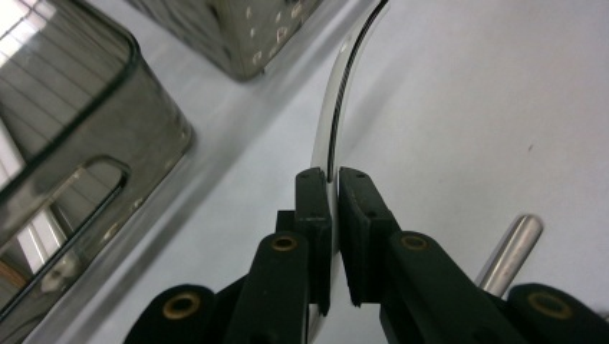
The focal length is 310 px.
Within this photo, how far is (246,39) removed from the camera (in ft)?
0.45

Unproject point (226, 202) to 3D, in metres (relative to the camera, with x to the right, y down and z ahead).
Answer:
(-0.040, 0.016, 0.160)

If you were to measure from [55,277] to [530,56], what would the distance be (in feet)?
0.90

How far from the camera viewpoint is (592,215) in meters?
0.17

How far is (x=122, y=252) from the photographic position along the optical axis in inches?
5.97

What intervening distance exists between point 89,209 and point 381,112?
0.16 metres

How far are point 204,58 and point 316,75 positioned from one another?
64 mm

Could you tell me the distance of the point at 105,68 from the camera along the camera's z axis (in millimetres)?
168

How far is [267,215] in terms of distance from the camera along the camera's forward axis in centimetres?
16.0

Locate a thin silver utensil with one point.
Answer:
(338, 108)

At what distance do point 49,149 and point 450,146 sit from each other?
0.577 feet

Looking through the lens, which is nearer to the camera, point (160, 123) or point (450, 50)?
point (160, 123)

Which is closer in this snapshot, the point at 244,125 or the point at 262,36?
the point at 262,36

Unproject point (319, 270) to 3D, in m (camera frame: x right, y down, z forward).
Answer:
(0.004, 0.024, 0.078)

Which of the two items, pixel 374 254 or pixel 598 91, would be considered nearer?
pixel 374 254

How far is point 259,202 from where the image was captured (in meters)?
0.16

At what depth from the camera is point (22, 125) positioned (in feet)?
0.52

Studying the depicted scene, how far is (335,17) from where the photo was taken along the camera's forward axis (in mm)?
185
